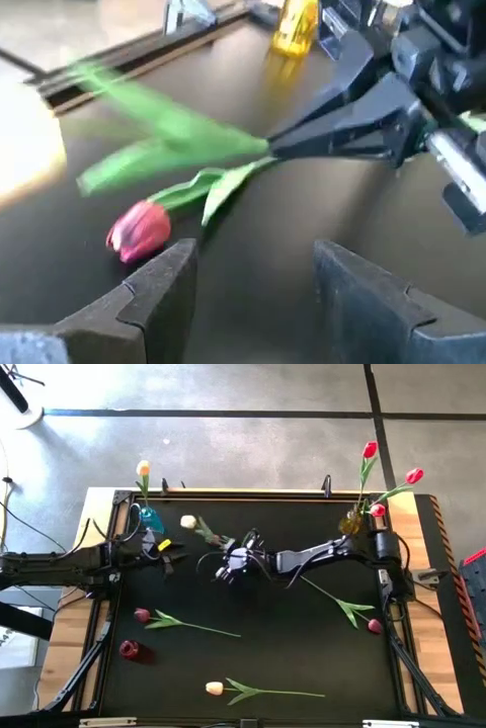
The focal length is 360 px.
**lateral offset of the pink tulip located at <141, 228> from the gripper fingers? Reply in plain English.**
7.0 centimeters to the left.

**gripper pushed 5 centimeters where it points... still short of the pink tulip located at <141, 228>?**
Yes.

